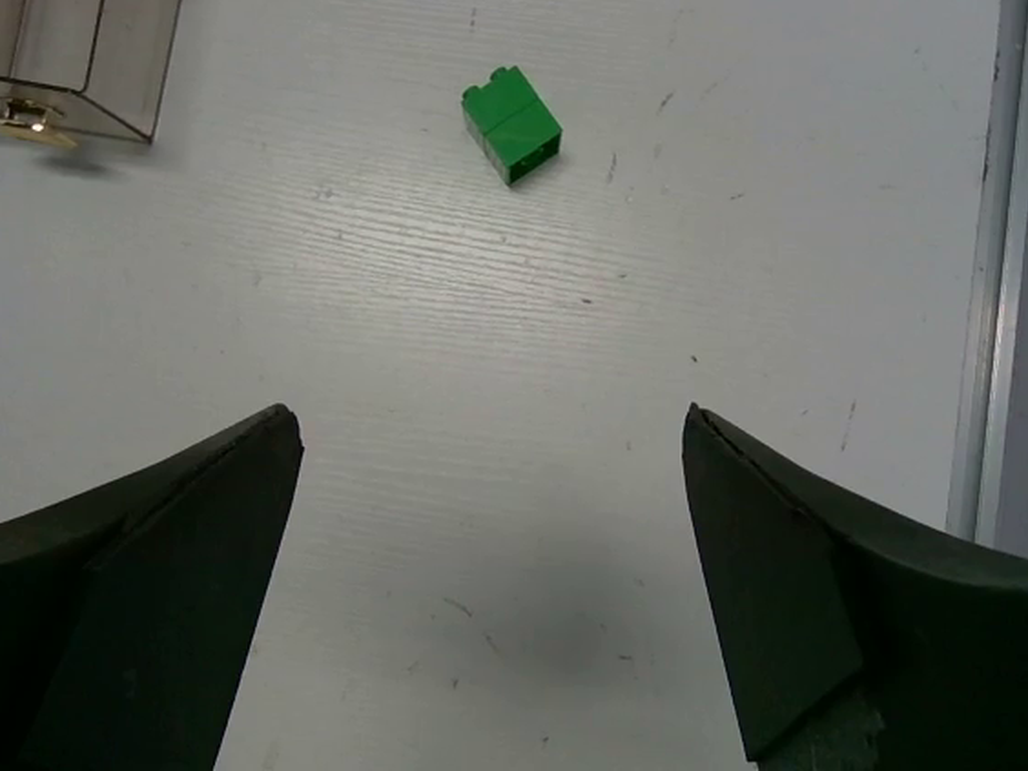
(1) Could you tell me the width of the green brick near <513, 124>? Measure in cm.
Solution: 3.4 cm.
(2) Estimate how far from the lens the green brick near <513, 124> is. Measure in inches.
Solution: 12.9 in.
